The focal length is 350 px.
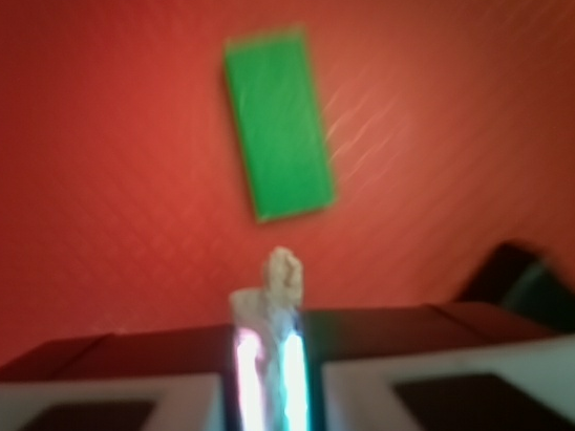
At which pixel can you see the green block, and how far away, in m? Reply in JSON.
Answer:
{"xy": [276, 126], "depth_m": 0.127}

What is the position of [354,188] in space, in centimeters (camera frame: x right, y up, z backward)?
(2.8, 1.1, -14.4)

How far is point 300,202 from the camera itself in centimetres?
13.0

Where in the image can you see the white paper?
(280, 277)

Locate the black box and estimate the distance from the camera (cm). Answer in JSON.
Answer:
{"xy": [529, 287], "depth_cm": 12.6}

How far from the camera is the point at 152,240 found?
14.1cm

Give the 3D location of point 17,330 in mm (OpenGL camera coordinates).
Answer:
(-119, -51, -140)

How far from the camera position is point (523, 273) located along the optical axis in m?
0.13

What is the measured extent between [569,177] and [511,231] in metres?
0.04

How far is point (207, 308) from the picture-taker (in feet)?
0.47

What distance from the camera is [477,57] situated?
144 mm

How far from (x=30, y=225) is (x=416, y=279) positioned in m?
0.17

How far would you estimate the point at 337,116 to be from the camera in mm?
142

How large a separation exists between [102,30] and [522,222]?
19.5cm

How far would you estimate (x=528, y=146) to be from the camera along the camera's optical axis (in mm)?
148

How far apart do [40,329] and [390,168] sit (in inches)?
6.55

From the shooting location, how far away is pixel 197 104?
137 millimetres
